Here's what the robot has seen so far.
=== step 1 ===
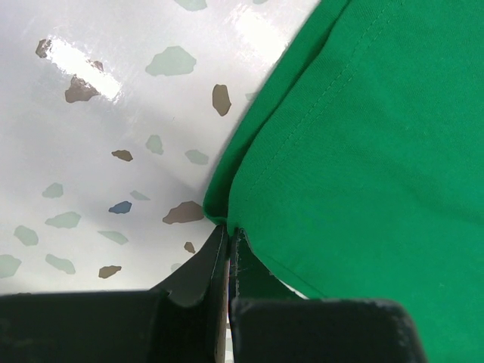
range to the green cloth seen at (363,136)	15 cm
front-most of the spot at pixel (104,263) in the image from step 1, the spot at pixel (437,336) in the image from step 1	the spot at pixel (104,263) in the image from step 1
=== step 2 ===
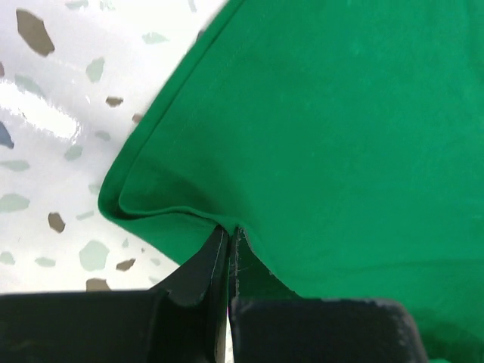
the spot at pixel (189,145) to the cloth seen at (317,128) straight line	9 cm
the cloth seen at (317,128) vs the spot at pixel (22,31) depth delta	7 cm
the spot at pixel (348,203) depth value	24 cm
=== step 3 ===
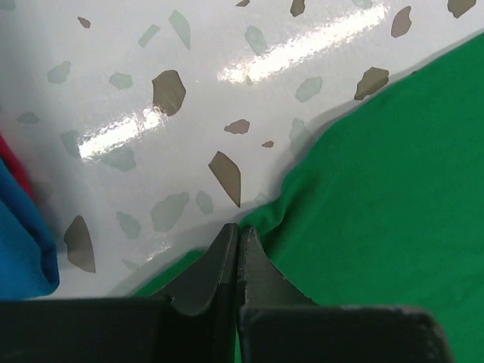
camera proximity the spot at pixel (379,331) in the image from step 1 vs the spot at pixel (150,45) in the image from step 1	the spot at pixel (379,331) in the image from step 1
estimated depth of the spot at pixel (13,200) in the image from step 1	13 cm
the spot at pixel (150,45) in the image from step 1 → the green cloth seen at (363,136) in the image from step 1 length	11 cm
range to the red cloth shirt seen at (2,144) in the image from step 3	14 cm
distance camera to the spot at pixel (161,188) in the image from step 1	15 cm
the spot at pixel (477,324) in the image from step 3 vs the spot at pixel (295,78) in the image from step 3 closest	the spot at pixel (295,78) in the image from step 3
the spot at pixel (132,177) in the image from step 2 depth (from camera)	18 cm
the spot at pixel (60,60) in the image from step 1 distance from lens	11 cm
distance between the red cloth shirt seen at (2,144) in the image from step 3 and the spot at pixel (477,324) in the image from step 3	25 cm
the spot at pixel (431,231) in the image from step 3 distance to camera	17 cm
